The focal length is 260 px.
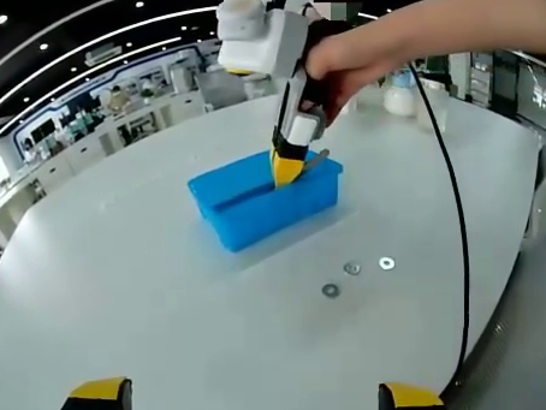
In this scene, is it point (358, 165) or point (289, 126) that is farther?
point (358, 165)

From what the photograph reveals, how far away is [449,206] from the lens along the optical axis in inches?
11.82

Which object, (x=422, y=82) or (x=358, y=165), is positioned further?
(x=422, y=82)

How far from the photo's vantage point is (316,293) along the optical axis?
214mm

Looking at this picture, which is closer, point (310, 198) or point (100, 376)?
point (100, 376)

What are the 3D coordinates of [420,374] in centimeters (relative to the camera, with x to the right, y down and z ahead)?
(11.4, 11.7, 13.5)

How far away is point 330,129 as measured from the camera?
60.4 cm

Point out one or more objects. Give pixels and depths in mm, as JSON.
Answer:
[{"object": "blue container", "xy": [261, 224], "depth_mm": 270}]

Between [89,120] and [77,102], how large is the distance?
0.526 metres

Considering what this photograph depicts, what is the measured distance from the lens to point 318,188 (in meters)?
0.295

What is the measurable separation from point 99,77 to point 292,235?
5684mm

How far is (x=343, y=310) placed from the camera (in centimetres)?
19.5

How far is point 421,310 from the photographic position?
0.593 ft

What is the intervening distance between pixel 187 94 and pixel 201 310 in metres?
2.621

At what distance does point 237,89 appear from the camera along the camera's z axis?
247.4cm

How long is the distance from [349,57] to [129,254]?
0.344m

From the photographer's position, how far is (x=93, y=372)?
0.160 metres

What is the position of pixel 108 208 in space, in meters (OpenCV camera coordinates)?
(-0.335, -0.009, 0.448)
